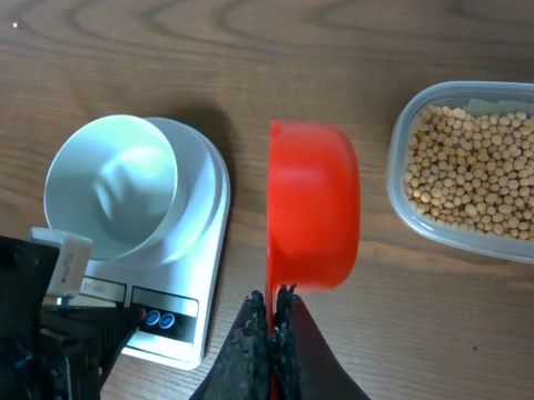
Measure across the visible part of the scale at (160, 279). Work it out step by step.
True size ≈ 20.7 cm
Edge pixels: (126, 354), (213, 144)
Size in the image = √((213 − 126)² + (354 − 144)²) = 227 px
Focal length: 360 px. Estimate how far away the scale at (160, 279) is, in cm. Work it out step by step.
Distance from the camera = focal length × true size ÷ size in the image = 360 × 20.7 ÷ 227 = 32.8 cm
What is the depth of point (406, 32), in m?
0.35
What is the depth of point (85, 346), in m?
0.23
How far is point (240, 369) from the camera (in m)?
0.07
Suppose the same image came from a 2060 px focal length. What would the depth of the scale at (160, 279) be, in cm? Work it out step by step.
Distance from the camera = focal length × true size ÷ size in the image = 2060 × 20.7 ÷ 227 = 187.9 cm
